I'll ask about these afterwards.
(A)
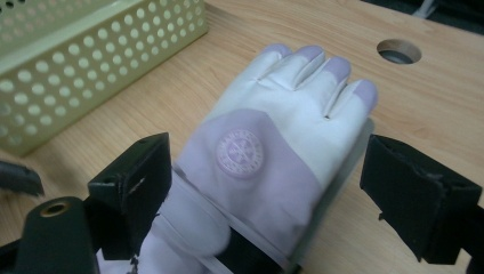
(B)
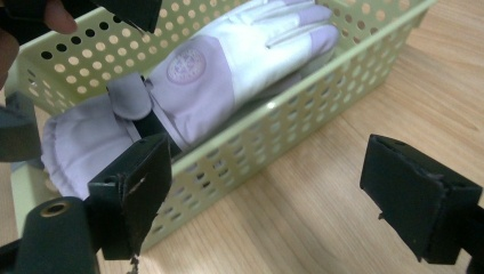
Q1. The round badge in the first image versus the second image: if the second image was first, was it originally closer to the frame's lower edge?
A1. no

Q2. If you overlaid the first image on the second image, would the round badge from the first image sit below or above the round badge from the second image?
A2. below

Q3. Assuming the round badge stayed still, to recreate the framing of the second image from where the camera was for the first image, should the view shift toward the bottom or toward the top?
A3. toward the bottom

